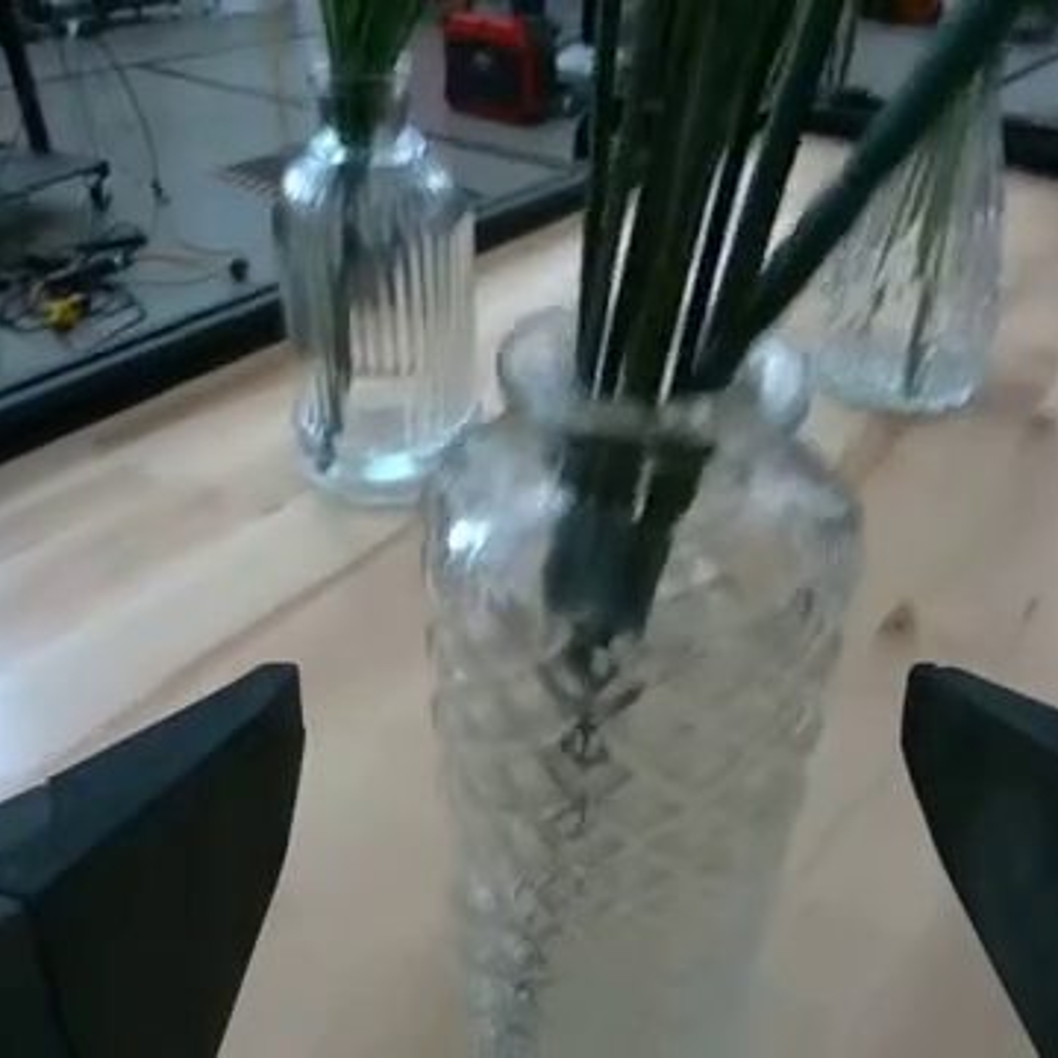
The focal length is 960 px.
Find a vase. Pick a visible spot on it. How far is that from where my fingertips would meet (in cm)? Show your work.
Where the fingertips would meet: at (611, 704), depth ~ 11.0 cm
Vase: at (374, 221), depth ~ 27.6 cm
Ahead = object depth - fingertip depth = 27.6 - 11.0 = 16.6 cm
Right of the fingertips ~ -5.3 cm
Down from the fingertips ~ -11.1 cm
Straight-line distance = sqrt(ahead**2 + right**2 + down**2) = sqrt(16.6**2 + (-5.3)**2 + (-11.1)**2) = 20.7 cm
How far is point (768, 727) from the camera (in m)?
0.123
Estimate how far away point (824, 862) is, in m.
0.207
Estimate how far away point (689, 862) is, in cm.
13.5
